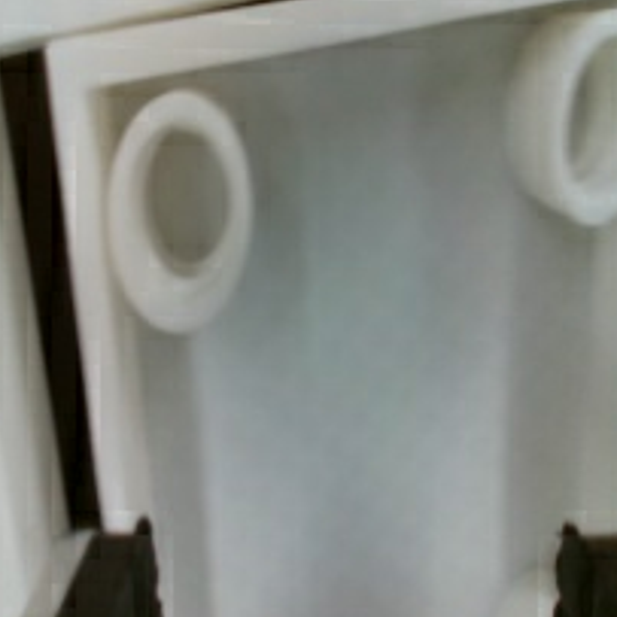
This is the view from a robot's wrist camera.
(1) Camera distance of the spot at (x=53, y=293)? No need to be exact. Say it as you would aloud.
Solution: Fourteen centimetres.
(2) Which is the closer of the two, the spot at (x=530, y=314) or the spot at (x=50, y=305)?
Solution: The spot at (x=50, y=305).
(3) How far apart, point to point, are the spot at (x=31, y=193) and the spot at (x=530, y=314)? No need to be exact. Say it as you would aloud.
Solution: Sixteen centimetres.
